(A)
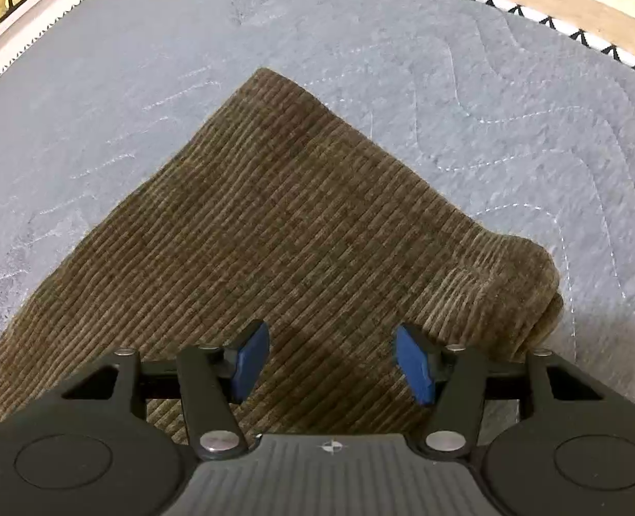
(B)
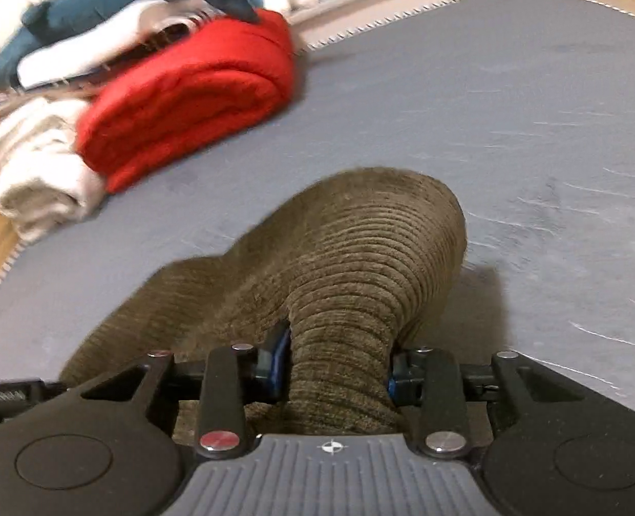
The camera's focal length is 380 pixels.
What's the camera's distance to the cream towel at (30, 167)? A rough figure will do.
approx. 91 cm
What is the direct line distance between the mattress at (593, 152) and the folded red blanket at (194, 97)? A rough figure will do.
approx. 74 cm
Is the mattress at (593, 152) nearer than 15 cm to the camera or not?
no
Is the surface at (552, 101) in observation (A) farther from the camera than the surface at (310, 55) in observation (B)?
no
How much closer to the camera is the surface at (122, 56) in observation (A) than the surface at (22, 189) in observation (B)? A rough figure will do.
53 cm
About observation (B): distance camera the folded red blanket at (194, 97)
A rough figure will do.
approx. 75 cm
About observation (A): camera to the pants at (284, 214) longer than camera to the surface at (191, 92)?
no
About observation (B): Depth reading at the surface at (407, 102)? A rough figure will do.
approx. 55 cm
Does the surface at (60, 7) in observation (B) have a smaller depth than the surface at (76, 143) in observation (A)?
no
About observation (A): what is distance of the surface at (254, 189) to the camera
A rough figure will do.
approx. 20 cm
